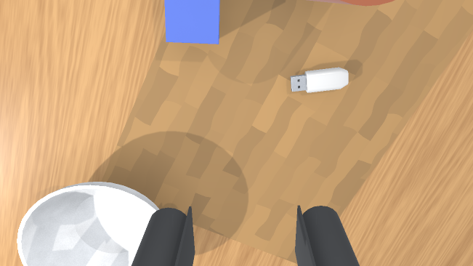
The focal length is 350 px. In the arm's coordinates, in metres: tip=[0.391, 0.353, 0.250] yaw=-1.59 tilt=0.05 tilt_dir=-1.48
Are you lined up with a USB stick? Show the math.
USB stick: at (320, 80)
Going straight down, the gripper lands at: (231, 88)
Gap right in the image ~ 0.069 m
Gap up in the image ~ 0.007 m
Image right, in the arm's axes = (cos(yaw), sin(yaw)) = (cos(-1.59), sin(-1.59)) = (-0.019, -1.000)
Image up, in the arm's axes = (-sin(yaw), cos(yaw)) = (1.000, -0.019)
Move = gap right * image right + gap up * image up = 0.069 * (-0.019, -1.000) + 0.007 * (1.000, -0.019) = (0.006, -0.069) m
Goal = tip + move = (0.391, 0.353) + (0.006, -0.069) = (0.397, 0.284) m
Length of the move = sqrt(0.006**2 + (-0.069)**2) = 0.069 m
Lined up (within 0.02 m)? 0.069 >= 0.02, so no
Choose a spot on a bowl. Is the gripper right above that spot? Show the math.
Bowl: at (84, 240)
Going straight down, the gripper lands at: (231, 88)
Gap right in the image ~ -0.139 m
Gap up in the image ~ -0.139 m
Image right, in the arm's axes = (cos(yaw), sin(yaw)) = (cos(-1.59), sin(-1.59)) = (-0.019, -1.000)
Image up, in the arm's axes = (-sin(yaw), cos(yaw)) = (1.000, -0.019)
Move = gap right * image right + gap up * image up = -0.139 * (-0.019, -1.000) + (-0.139) * (1.000, -0.019) = (-0.136, 0.142) m
Goal = tip + move = (0.391, 0.353) + (-0.136, 0.142) = (0.255, 0.495) m
Length of the move = sqrt((-0.136)**2 + 0.142**2) = 0.197 m
Lined up (within 0.02 m)? 0.197 >= 0.02, so no
